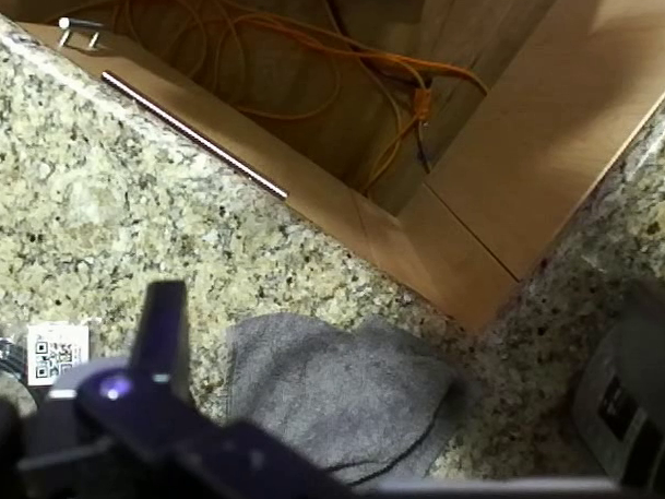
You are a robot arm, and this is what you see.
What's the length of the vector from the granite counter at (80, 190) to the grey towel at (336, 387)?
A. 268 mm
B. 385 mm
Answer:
A. 268 mm
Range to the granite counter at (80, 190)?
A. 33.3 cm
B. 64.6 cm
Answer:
B. 64.6 cm
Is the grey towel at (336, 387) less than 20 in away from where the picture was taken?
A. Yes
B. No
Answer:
B. No
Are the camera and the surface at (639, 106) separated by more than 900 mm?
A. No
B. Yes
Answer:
A. No
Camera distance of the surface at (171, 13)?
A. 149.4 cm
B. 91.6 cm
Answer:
A. 149.4 cm
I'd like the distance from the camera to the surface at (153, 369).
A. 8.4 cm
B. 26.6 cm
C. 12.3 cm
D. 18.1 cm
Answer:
C. 12.3 cm
